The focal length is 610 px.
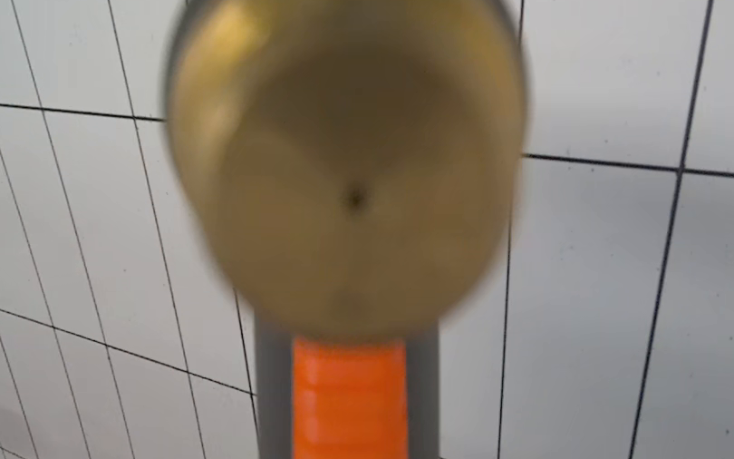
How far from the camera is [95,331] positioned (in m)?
0.429

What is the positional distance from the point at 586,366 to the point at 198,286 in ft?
0.730

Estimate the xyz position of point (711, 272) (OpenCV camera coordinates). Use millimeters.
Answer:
(126, 15, 225)

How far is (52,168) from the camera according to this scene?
1.267ft

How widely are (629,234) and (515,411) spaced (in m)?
0.102

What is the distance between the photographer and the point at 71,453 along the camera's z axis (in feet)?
1.657

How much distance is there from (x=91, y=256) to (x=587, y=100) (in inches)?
12.70

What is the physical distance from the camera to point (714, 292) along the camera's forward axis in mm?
227

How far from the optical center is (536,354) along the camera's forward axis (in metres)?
0.276

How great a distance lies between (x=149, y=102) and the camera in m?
0.328

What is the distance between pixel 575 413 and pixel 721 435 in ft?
0.187

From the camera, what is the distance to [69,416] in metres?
0.485

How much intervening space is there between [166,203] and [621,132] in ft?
0.803

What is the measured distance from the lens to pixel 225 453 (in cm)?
41.1

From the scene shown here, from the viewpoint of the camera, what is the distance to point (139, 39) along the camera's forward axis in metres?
0.316

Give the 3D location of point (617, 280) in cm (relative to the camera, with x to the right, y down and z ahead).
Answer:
(10.0, 2.0, 24.6)

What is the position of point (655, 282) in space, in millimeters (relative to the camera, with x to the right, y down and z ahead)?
(111, 20, 238)
